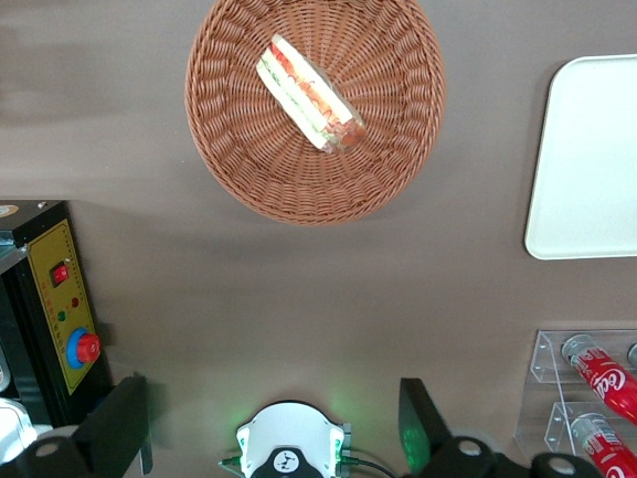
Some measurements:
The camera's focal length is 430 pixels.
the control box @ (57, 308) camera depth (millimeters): 552
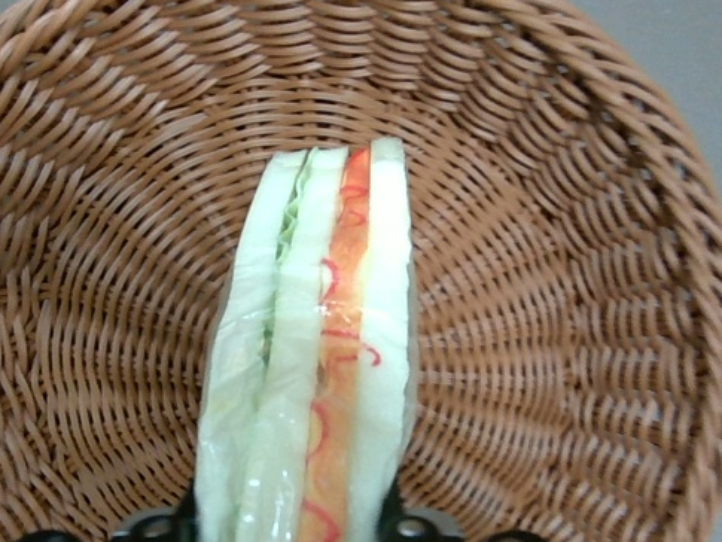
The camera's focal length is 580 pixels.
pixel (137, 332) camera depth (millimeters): 222
